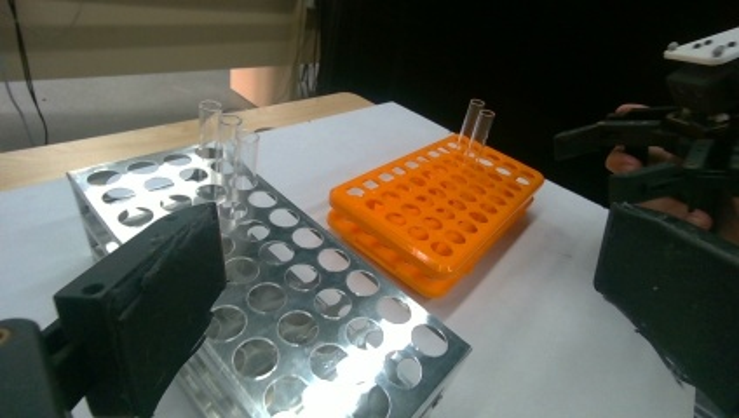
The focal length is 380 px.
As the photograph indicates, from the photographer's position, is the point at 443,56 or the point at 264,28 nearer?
the point at 443,56

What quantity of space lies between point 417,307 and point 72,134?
1.907m

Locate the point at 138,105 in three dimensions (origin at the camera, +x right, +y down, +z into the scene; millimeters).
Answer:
(-1153, -519, 1879)

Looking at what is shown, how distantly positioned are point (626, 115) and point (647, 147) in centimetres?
4.2

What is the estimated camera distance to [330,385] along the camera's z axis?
0.526 ft

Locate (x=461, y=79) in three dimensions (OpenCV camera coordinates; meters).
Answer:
(0.303, -0.428, 1.244)

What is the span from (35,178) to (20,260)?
13.9cm

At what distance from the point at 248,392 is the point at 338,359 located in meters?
0.041

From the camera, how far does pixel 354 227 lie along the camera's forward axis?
33.1cm

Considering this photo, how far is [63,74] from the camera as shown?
125.3cm

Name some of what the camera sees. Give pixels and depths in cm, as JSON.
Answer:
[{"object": "orange rack", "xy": [436, 216], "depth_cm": 32.6}]

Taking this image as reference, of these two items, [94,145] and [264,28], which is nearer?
[94,145]

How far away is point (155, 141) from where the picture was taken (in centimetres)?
45.3

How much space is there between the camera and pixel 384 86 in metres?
1.496

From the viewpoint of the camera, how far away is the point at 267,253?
21.5 centimetres

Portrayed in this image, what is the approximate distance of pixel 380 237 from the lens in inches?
11.82

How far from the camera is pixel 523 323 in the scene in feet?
1.025

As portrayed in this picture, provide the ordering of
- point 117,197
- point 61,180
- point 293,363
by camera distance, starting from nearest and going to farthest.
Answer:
point 293,363 < point 117,197 < point 61,180
